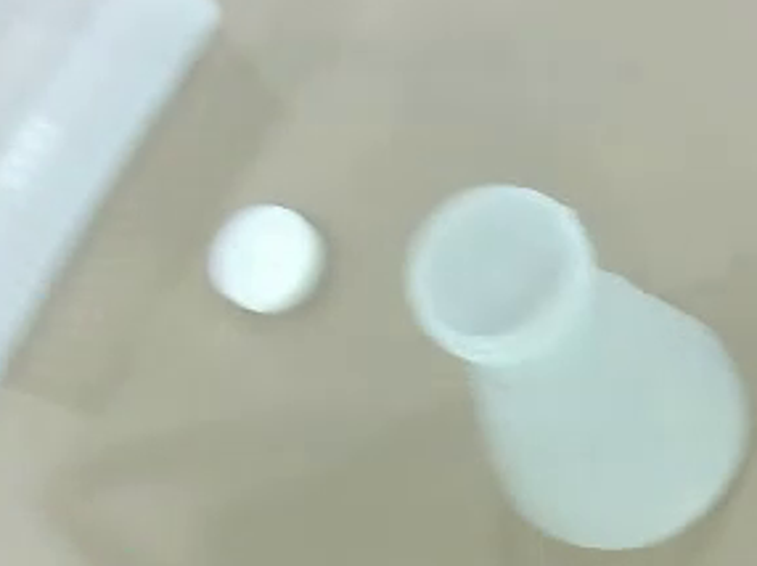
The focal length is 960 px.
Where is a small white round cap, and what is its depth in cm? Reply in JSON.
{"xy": [266, 255], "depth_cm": 46.8}
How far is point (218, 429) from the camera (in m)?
0.455
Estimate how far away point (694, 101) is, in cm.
43.6
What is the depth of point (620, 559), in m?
0.380
